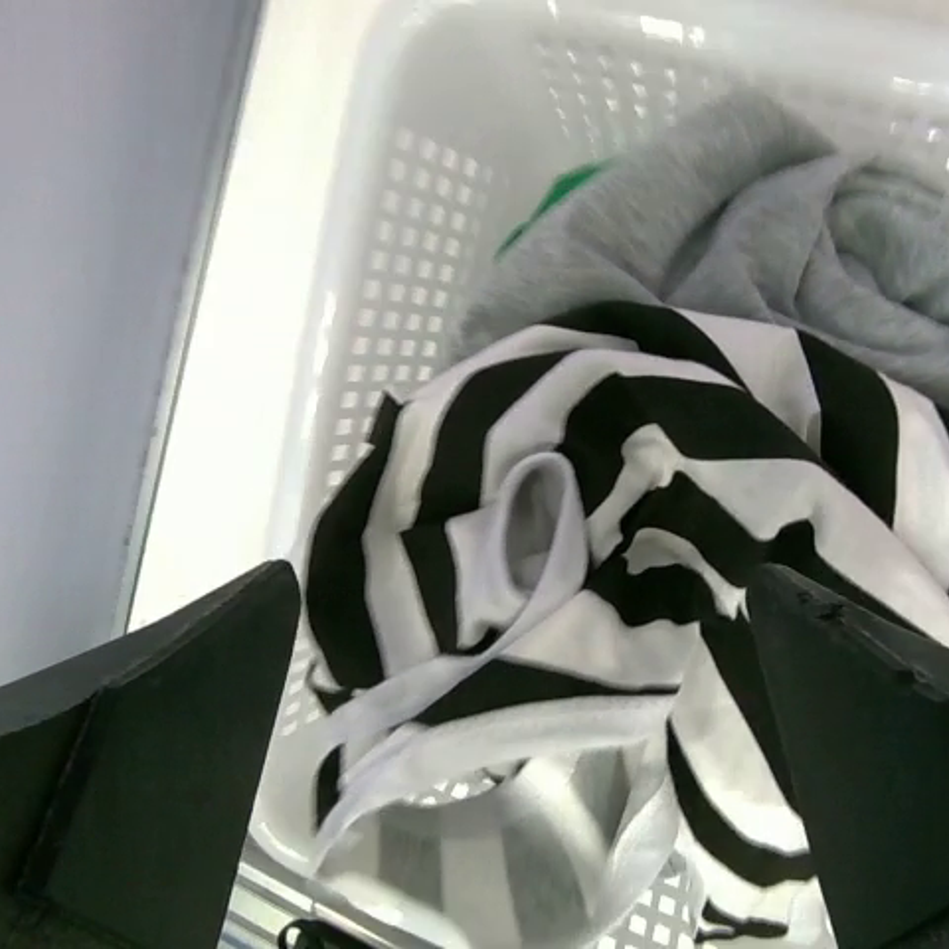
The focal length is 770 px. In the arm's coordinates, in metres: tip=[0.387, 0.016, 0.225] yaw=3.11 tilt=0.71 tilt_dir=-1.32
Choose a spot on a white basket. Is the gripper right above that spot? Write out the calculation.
White basket: pixel (378, 279)
Going straight down, the gripper lands at: (569, 532)
Gap right in the image ≈ -0.088 m
Gap up in the image ≈ 0.065 m
Image right, in the arm's axes = (cos(yaw), sin(yaw)) = (cos(3.11), sin(3.11)) = (-1.000, 0.032)
Image up, in the arm's axes = (-sin(yaw), cos(yaw)) = (-0.032, -1.000)
Move = gap right × image right + gap up × image up = -0.088 × (-1.000, 0.032) + 0.065 × (-0.032, -1.000) = (0.086, -0.068) m
Goal = tip + move = (0.387, 0.016) + (0.086, -0.068) = (0.473, -0.052) m
Length of the move = √(0.086² + (-0.068)²) = 0.110 m
Lined up (within 0.02 m)? 0.110 ≥ 0.02, so no
